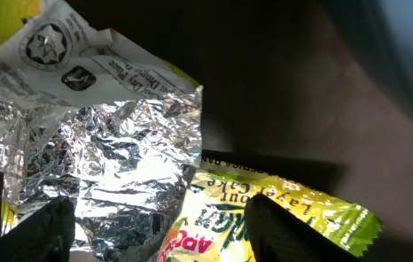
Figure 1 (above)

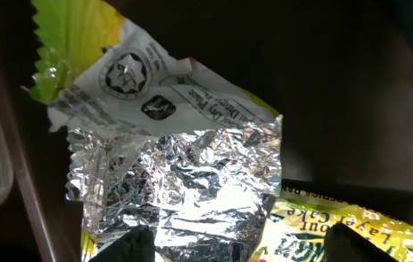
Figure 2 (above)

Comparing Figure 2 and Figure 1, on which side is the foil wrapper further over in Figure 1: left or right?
left
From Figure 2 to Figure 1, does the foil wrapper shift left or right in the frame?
left
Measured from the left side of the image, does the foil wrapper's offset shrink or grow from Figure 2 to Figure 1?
shrink
